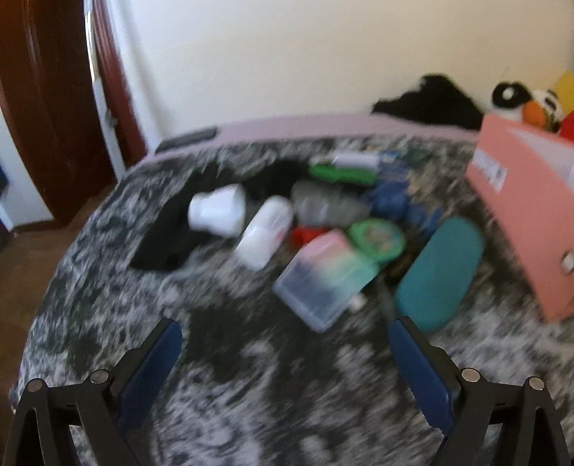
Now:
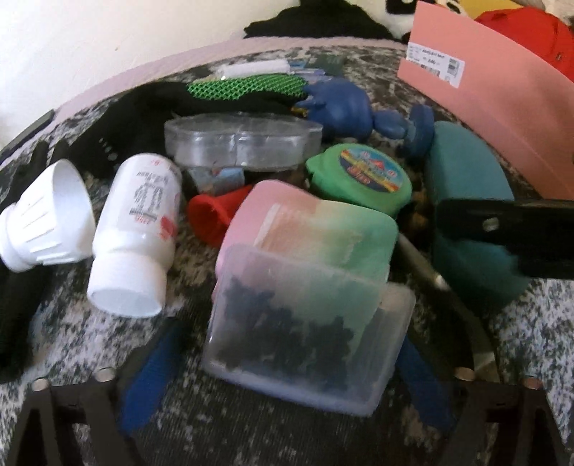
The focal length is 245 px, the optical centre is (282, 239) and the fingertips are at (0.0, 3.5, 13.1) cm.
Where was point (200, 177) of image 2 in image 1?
[303, 217]
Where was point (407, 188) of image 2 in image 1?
[394, 253]
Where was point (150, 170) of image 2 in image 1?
[281, 206]
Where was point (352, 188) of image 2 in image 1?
[365, 244]
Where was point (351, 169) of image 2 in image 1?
[369, 235]
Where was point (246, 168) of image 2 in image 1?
[326, 219]
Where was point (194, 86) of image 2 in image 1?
[313, 169]
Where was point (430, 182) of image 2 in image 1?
[419, 254]
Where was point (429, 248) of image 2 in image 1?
[393, 286]
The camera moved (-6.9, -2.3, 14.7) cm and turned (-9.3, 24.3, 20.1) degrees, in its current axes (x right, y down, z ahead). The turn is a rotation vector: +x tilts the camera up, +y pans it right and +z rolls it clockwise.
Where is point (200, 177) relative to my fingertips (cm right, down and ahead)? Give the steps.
Match in image 1: (303, 217)
Lens distortion: too large to triangulate
Depth by eye: about 11.4 cm
Right of the camera: about -4.1 cm
Down from the camera: about -3.1 cm
From the fingertips = (right, down, depth) - fingertips = (-4.1, -3.1, 11.4) - (0.0, 3.5, 13.1) = (-4.1, -6.6, -1.7) cm
If I closed now, would that point be between the fingertips? no
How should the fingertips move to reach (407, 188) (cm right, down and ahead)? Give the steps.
Match in image 1: (394, 253)
Lens distortion: large, but it mostly cancels out here
Without the rotation = (394, 253) rotated by (9.3, -24.3, -20.1) degrees = (277, 195)
Parallax in x = 277 - 407 = -130 px
Pixels from centre = 277 - 282 = -5 px
Depth = (focal length * move right - pixels from centre * move ahead) / parallax = (245 * (-6.9) - (-5) * 14.7) / (-130) = (-1690.5 - (-73.5)) / (-130) = -1617 / (-130) = 12.4 cm
Right of the camera: about 7.0 cm
Down from the camera: about -2.9 cm
From the fingertips = (right, down, depth) - fingertips = (7.0, -2.9, 12.4) - (0.0, 3.5, 13.1) = (7.0, -6.4, -0.7) cm
If I closed now, would that point be between the fingertips? no
